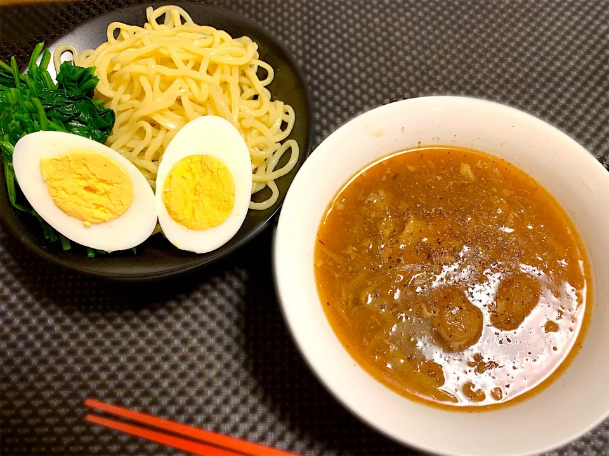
how big is the yellow ramen noodle @ x=187, y=92 lengthwise
(in cm)
about 10.0 cm
how big is the egg yolk @ x=87, y=185 lengthwise
(in cm)
about 3.3 cm
how big is the egg white @ x=68, y=224 lengthwise
(in cm)
about 5.4 cm
how big is the halved boiled egg @ x=85, y=190 lengthwise
(in cm)
about 5.4 cm
In this image, is the egg yolk @ x=87, y=185 narrower than 1 cm?
nope
Can you estimate how far the yellow ramen noodle @ x=187, y=92 is from the egg yolk @ x=87, y=185? (in cm)
about 5.6 cm
